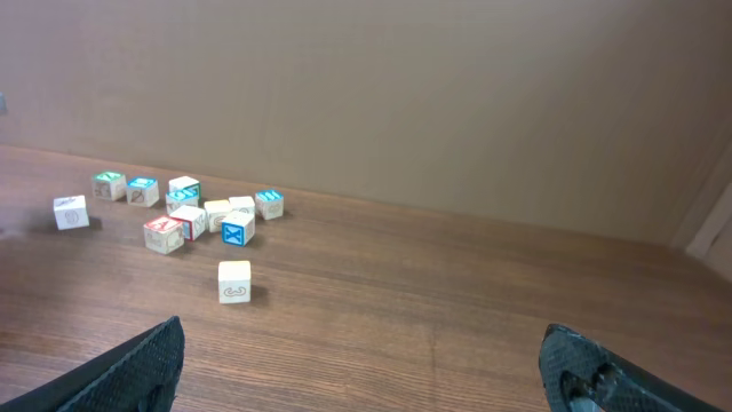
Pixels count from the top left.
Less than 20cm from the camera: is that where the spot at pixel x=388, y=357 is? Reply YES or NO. NO
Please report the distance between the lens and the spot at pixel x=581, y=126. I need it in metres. 0.571m
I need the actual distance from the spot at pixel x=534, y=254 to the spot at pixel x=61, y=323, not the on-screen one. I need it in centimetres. 56.7cm
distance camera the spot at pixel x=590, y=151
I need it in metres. 0.586m
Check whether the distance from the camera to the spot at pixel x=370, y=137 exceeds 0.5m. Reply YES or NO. YES
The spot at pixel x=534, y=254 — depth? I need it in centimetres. 55.0cm
